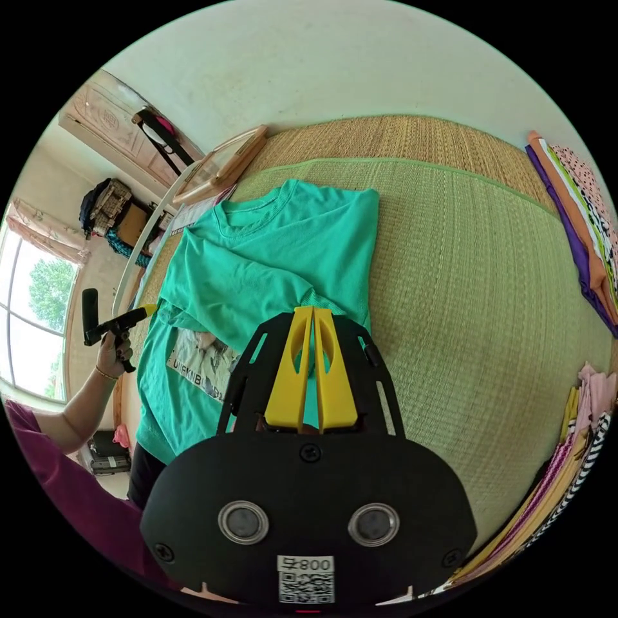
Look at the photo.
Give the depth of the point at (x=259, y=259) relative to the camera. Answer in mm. 278
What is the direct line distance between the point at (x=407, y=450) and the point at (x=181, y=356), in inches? 15.5
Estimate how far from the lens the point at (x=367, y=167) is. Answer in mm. 257
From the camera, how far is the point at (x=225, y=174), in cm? 36.2
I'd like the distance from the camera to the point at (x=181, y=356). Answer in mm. 303
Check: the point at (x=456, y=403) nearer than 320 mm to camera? yes
